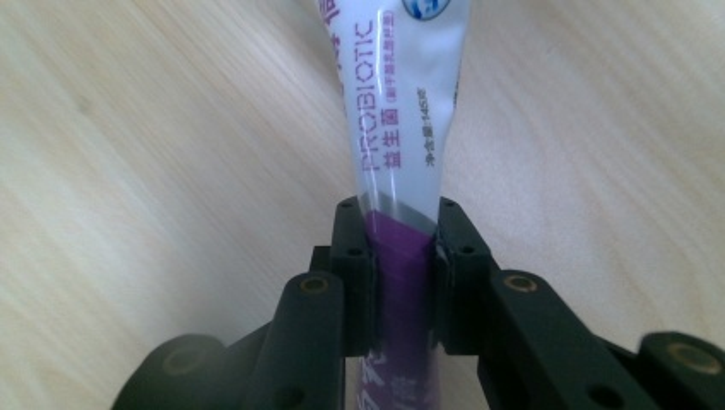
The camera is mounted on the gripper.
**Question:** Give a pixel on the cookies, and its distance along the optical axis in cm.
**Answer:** I don't see any cookies in this image.

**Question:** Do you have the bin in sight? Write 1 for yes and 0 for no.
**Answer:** 0

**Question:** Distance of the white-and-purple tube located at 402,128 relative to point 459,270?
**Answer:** Somewhere around 3.1 centimetres.

